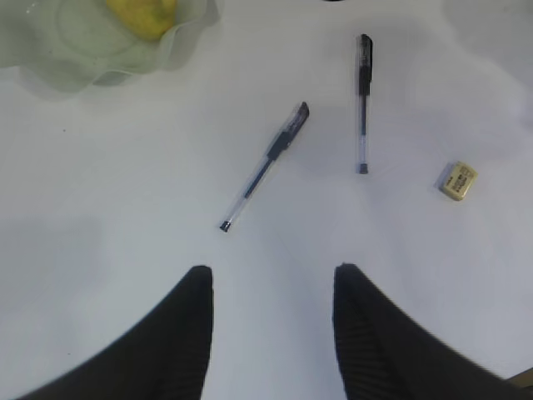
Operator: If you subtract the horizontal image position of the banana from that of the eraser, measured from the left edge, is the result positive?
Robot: yes
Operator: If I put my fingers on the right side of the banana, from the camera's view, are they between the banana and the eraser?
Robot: yes
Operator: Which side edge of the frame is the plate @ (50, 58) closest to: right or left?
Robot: left
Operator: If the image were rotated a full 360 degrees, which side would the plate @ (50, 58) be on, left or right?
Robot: left
